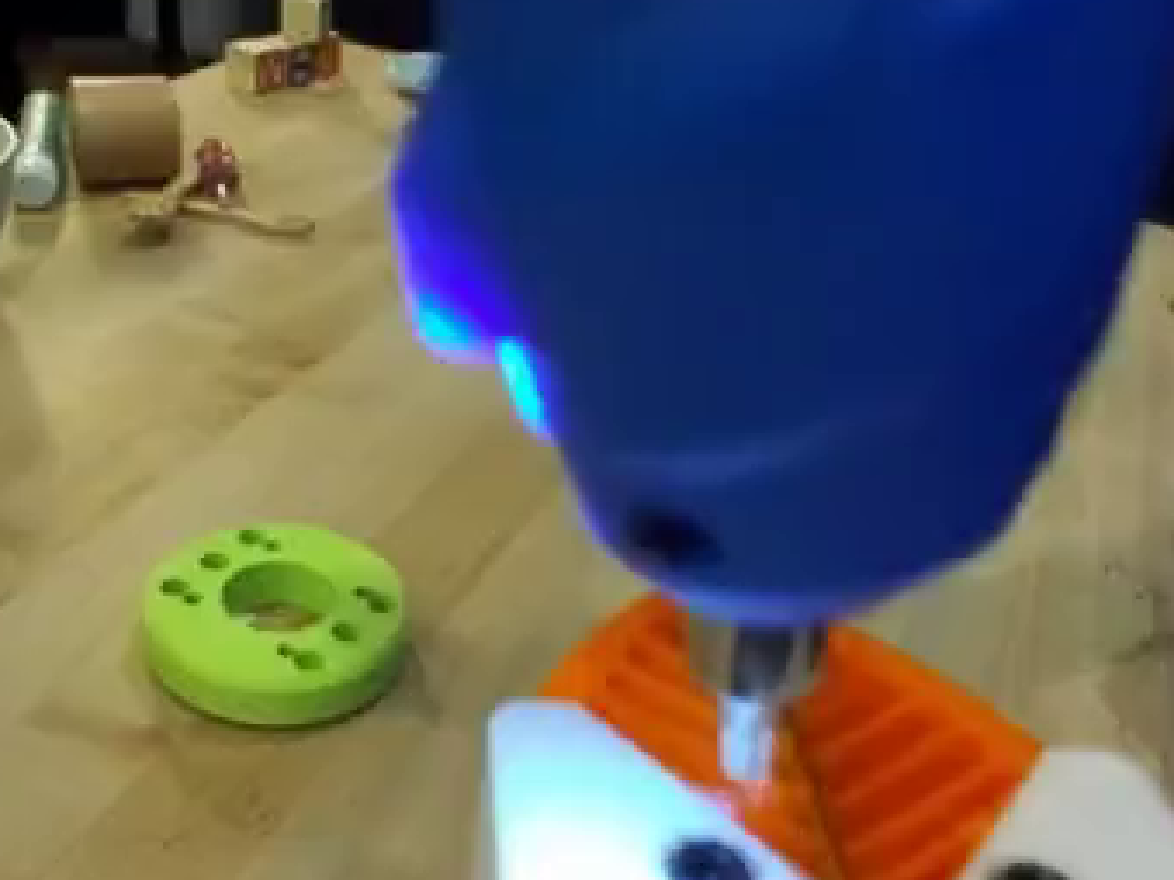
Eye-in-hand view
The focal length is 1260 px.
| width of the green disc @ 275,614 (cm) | 8.3 |
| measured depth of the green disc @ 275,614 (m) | 0.439 |
